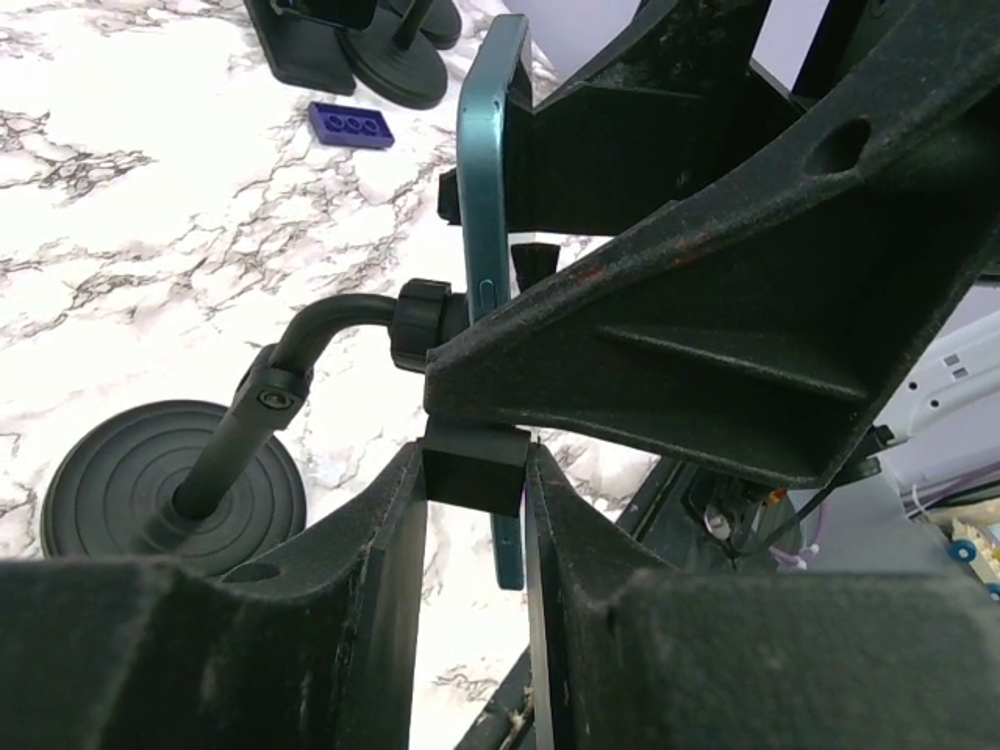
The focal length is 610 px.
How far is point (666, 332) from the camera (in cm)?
10.8
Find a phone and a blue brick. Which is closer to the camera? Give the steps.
Phone: at (505, 47), depth ≈ 12.3 cm
Blue brick: at (338, 125), depth ≈ 46.9 cm
Compare the depths: 12.3 < 46.9
Closer to the camera: phone
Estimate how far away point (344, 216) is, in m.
0.446
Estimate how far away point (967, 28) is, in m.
0.075
